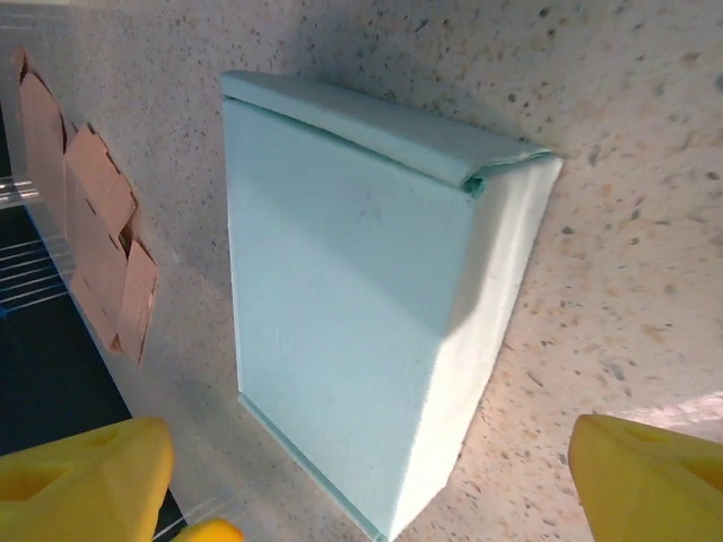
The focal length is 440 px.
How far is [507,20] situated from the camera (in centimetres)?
11.7

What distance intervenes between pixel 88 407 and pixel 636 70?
2.720 feet

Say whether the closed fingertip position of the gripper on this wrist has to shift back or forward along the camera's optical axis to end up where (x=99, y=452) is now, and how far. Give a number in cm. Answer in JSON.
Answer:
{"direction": "back", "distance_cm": 1.9}

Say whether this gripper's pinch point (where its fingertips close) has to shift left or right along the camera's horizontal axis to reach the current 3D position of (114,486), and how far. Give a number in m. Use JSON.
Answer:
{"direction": "left", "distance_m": 0.044}

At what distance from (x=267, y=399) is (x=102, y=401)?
0.66 metres

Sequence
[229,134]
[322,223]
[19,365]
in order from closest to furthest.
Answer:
1. [322,223]
2. [229,134]
3. [19,365]

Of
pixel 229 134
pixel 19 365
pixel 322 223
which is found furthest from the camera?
pixel 19 365

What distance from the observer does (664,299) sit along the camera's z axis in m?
0.11

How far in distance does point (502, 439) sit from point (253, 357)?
0.11 meters

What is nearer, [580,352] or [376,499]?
[580,352]

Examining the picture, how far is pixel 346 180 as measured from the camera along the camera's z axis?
0.12 meters

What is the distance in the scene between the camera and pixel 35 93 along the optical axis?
0.46 m

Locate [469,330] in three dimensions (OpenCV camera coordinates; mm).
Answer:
(30, 15, 124)

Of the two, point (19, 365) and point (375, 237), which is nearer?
point (375, 237)

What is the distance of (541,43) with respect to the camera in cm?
11.3

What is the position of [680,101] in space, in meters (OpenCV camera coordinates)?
(0.071, -0.039, 0.097)

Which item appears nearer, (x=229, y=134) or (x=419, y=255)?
(x=419, y=255)

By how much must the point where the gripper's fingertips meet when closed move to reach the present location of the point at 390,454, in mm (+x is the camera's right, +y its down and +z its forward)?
(8, 25, 54)

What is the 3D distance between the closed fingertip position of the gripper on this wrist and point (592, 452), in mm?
44

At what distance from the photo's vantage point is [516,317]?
144mm

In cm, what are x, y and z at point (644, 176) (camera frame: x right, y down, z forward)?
(6.8, -2.4, 10.7)

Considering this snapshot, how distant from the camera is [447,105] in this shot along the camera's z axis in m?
0.14

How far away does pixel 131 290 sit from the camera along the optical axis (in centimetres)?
43.1

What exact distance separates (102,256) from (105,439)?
43.3 cm

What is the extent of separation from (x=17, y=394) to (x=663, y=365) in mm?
834

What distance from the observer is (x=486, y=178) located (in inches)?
3.70

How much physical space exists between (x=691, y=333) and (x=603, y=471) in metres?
0.05
